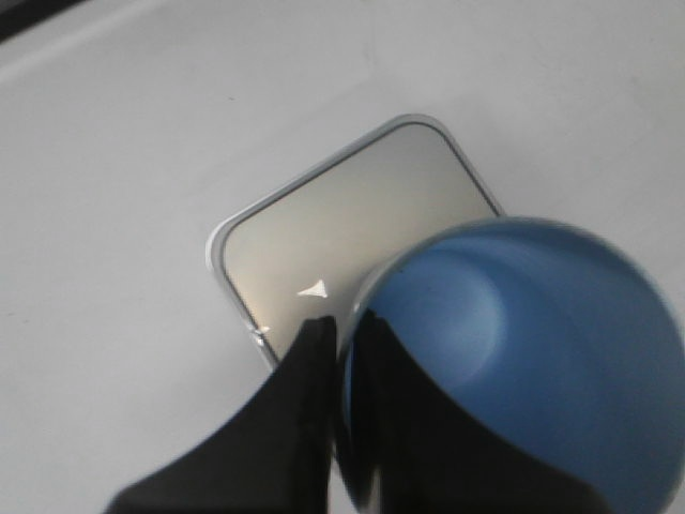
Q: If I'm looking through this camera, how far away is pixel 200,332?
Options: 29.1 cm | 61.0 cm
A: 29.1 cm
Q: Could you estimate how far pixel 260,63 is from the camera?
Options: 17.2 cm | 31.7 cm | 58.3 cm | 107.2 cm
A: 31.7 cm
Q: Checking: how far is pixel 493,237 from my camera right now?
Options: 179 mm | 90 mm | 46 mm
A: 179 mm
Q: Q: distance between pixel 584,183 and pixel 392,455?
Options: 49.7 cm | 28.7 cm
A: 28.7 cm
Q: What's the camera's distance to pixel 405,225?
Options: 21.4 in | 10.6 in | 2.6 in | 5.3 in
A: 10.6 in
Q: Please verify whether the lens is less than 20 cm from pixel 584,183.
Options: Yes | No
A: No
